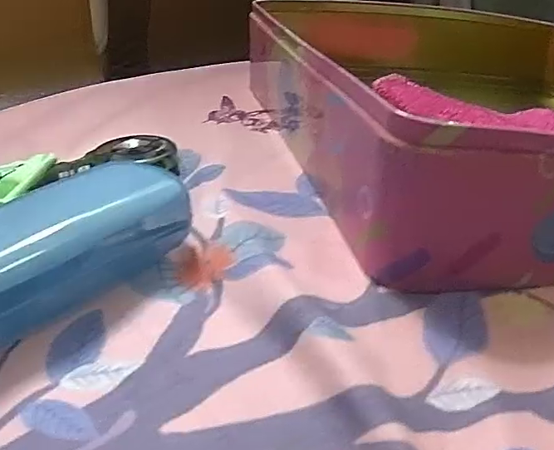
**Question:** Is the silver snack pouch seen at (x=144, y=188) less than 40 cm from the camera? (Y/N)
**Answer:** not in this picture

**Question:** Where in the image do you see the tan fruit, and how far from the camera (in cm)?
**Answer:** can't see any tan fruit

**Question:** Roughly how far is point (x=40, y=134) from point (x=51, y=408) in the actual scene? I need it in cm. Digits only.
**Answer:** 26.2

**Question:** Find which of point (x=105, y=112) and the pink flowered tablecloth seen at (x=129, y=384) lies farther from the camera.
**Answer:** point (x=105, y=112)

